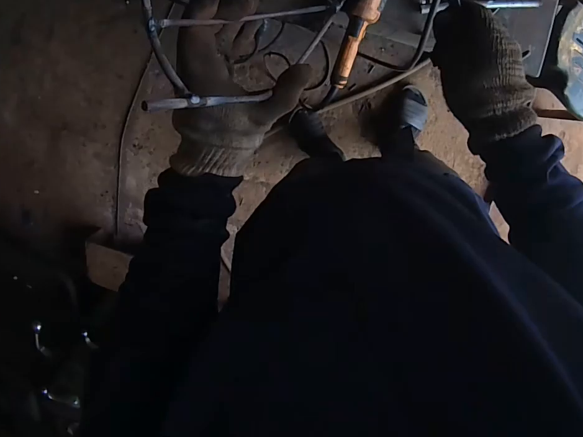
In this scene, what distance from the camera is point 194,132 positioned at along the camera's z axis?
29.7cm

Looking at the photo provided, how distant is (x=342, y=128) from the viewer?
47.96 inches

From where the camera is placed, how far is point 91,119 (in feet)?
4.333

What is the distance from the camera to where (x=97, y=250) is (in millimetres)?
1374

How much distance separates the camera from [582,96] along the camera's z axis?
0.683 m

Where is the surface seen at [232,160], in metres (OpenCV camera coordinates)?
(-0.050, -0.049, 0.320)

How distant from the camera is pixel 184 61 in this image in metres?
0.260

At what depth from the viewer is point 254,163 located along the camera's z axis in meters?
1.303

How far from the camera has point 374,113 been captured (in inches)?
46.71

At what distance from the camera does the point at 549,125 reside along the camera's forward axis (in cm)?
115.1

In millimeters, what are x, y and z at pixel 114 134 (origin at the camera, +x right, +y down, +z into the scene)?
(-682, -303, 1324)
